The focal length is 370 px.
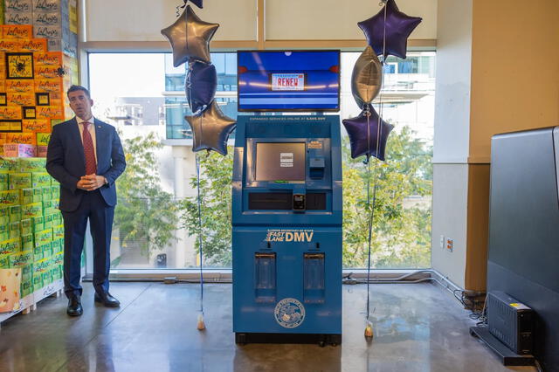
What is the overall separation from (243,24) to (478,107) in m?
2.44

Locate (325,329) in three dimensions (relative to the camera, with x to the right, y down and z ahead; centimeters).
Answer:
(33, 103, 266)

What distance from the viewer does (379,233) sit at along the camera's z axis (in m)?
4.19

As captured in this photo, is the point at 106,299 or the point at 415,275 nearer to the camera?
the point at 106,299

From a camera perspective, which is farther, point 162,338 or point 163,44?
point 163,44

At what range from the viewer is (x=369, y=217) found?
4.14m

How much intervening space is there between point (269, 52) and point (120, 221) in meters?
2.61

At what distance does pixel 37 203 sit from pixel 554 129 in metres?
4.04

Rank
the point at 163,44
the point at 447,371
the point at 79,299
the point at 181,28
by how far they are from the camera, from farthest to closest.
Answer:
the point at 163,44
the point at 79,299
the point at 181,28
the point at 447,371

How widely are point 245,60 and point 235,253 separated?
1.50 meters

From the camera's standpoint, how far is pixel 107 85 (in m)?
4.16

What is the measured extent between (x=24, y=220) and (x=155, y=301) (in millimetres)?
1359

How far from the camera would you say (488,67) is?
3279 millimetres

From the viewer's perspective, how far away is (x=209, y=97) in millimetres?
2951

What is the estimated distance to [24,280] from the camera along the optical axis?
3188 mm

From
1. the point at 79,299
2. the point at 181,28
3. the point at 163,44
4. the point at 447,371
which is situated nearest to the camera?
the point at 447,371

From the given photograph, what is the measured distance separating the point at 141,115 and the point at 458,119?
331 cm

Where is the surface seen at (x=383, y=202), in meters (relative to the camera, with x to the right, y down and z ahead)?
(1.16, 0.18, 4.16)

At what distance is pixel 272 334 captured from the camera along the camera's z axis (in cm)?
274

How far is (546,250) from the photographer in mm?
2242

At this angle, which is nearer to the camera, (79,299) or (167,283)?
(79,299)

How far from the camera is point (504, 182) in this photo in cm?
269

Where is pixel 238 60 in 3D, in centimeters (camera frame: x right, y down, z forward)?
(-32, -99, 293)
